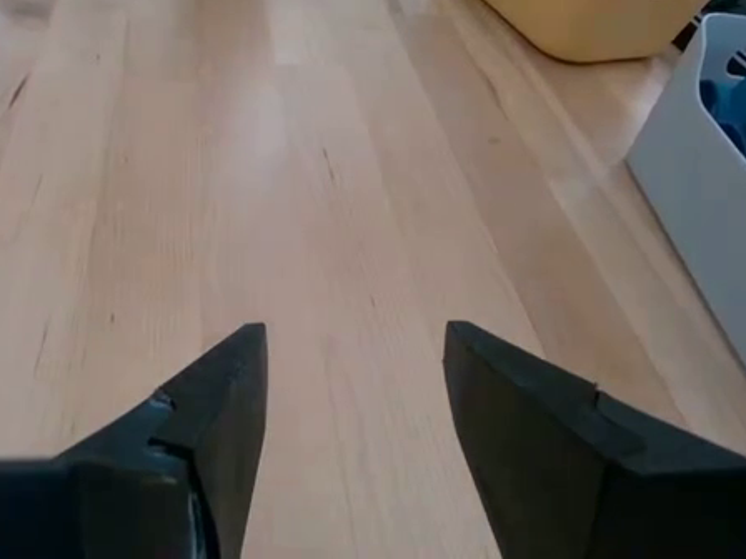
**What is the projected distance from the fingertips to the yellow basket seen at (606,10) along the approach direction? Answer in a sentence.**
The gripper's remaining advance to be level with the yellow basket seen at (606,10) is 0.297 metres.

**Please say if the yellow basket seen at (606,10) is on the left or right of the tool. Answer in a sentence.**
To line up with the yellow basket seen at (606,10), the gripper must shift right.

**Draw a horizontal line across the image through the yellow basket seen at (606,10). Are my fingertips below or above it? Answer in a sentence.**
The fingertips appear below the yellow basket seen at (606,10) in the image.

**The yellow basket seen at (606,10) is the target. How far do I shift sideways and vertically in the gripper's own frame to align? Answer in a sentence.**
To center the yellow basket seen at (606,10) on the tool axis, the gripper moves 0.191 metres right and 0.086 metres up.

